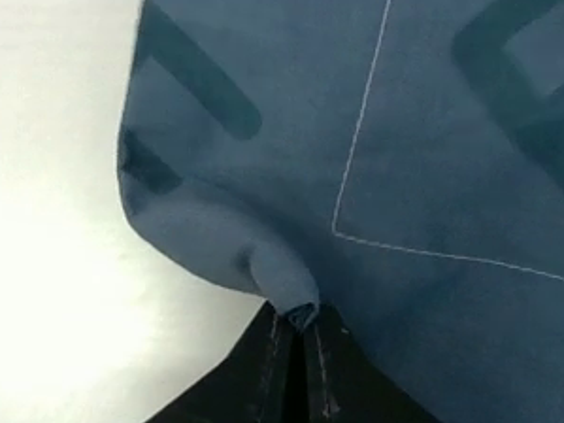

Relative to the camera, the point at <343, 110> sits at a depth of 166 millimeters.
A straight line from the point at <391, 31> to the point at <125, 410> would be 103 millimeters long.
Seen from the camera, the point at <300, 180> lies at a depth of 165 millimeters.
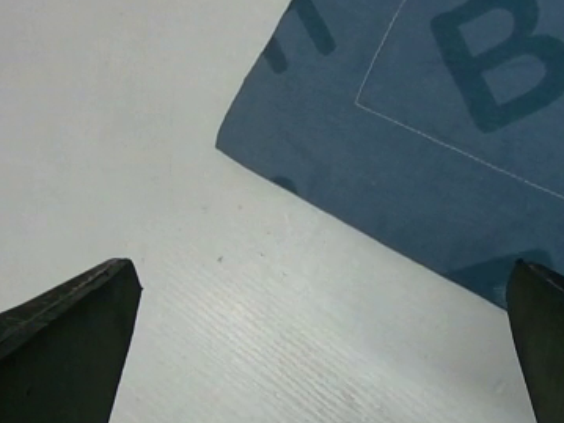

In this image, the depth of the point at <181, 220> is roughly 289 millimeters.
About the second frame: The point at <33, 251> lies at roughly 316 millimeters from the camera.
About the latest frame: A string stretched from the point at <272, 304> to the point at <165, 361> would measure 57 millimeters.
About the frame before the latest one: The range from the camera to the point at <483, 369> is 158 millimeters.
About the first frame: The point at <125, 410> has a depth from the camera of 164 millimeters.
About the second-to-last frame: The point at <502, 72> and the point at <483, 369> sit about 66 millimeters from each other.
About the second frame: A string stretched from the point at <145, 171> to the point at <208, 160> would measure 33 millimeters.
